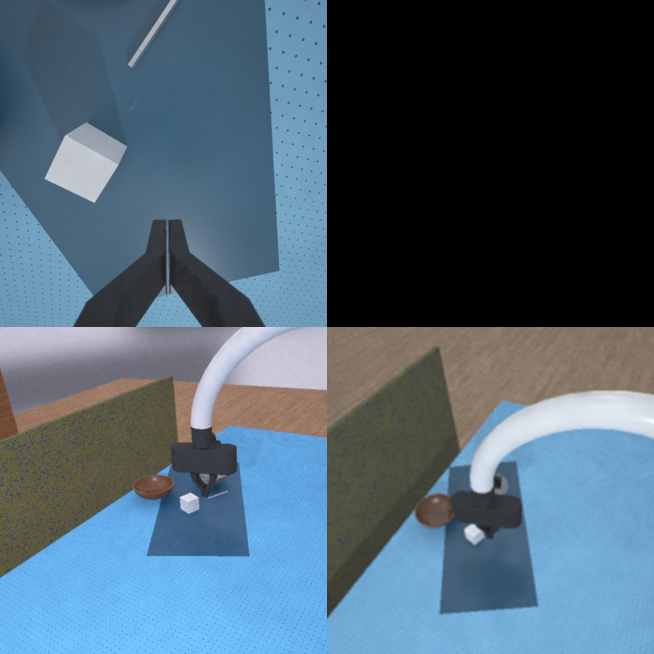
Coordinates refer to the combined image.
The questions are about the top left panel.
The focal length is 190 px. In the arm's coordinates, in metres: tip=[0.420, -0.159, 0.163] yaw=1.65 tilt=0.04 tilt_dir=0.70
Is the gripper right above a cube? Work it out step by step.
Cube: pixel (85, 161)
Spot straight below the gripper: (164, 180)
Gap right in the image ≈ -0.049 m
Gap up in the image ≈ 0.035 m
Image right, in the arm's axes = (cos(yaw), sin(yaw)) = (cos(1.65), sin(1.65)) = (-0.079, 0.997)
Image up, in the arm's axes = (-sin(yaw), cos(yaw)) = (-0.997, -0.079)
Move = gap right × image right + gap up × image up = -0.049 × (-0.079, 0.997) + 0.035 × (-0.997, -0.079) = (-0.031, -0.052) m
Target = tip + move = (0.420, -0.159) + (-0.031, -0.052) = (0.389, -0.211) m
Distance to move = √((-0.031)² + (-0.052)²) = 0.061 m
Lined up (within 0.02 m)? 0.061 ≥ 0.02, so no
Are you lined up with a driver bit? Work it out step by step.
Driver bit: pixel (152, 32)
Spot straight below the gripper: (164, 180)
Gap right in the image ≈ -0.005 m
Gap up in the image ≈ 0.108 m
Image right, in the arm's axes = (cos(yaw), sin(yaw)) = (cos(1.65), sin(1.65)) = (-0.079, 0.997)
Image up, in the arm's axes = (-sin(yaw), cos(yaw)) = (-0.997, -0.079)
Move = gap right × image right + gap up × image up = -0.005 × (-0.079, 0.997) + 0.108 × (-0.997, -0.079) = (-0.107, -0.014) m
Target = tip + move = (0.420, -0.159) + (-0.107, -0.014) = (0.313, -0.173) m
Distance to move = √((-0.107)² + (-0.014)²) = 0.108 m
Lined up (within 0.02 m)? 0.108 ≥ 0.02, so no
